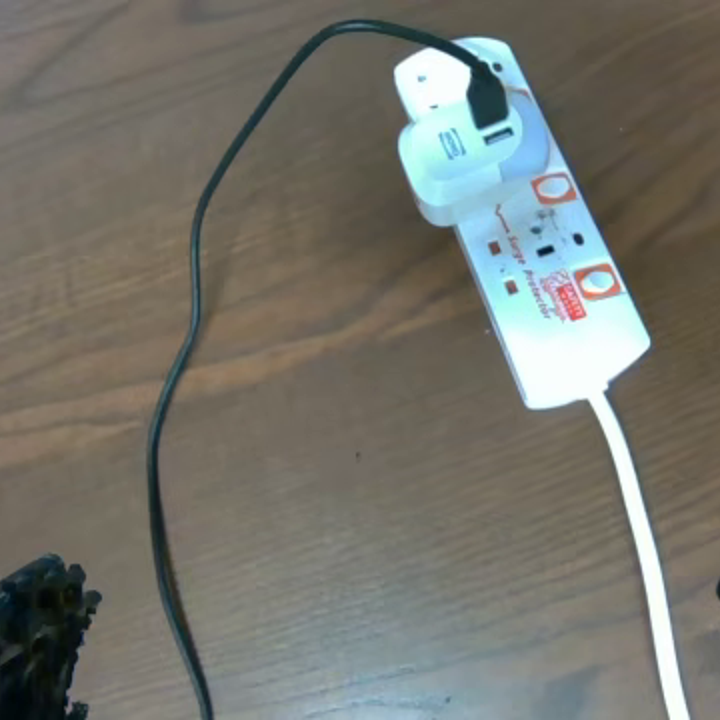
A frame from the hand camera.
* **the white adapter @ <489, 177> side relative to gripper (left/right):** Right
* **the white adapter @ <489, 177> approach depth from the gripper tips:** 0.241 meters
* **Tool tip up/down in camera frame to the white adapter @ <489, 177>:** Up
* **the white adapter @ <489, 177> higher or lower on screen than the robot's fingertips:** Higher
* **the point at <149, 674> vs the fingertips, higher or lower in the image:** Lower
